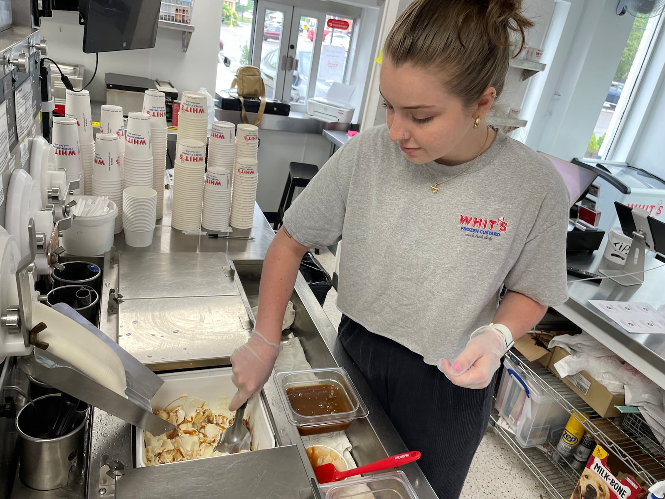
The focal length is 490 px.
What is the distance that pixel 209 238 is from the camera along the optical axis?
2.02 metres

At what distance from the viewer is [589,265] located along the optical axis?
2584 mm

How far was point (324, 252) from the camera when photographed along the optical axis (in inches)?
188

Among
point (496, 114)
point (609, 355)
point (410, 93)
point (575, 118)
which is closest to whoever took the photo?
point (410, 93)

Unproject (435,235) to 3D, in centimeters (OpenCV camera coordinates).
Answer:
(25, -3, 118)

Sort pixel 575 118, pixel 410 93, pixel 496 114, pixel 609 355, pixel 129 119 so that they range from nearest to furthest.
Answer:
pixel 410 93
pixel 496 114
pixel 129 119
pixel 609 355
pixel 575 118

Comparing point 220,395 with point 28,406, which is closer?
point 28,406

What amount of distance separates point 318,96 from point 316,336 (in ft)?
13.4

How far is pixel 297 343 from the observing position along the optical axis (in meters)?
1.65

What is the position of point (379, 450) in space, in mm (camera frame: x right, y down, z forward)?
(110, 472, 1147)

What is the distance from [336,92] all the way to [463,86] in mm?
4039

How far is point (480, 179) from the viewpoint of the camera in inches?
46.5

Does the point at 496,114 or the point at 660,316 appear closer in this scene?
the point at 496,114

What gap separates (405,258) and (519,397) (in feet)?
5.59

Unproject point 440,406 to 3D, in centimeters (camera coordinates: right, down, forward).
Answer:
(29, 42, 131)

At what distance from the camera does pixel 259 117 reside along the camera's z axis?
4473mm

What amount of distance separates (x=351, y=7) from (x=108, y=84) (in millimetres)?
2552

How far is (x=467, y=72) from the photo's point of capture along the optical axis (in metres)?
1.00

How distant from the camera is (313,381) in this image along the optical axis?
4.25ft

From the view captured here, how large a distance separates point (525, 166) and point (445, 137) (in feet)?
0.84

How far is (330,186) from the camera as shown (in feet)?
4.16

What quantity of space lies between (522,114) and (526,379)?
3.12 metres

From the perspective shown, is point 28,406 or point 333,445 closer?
point 28,406
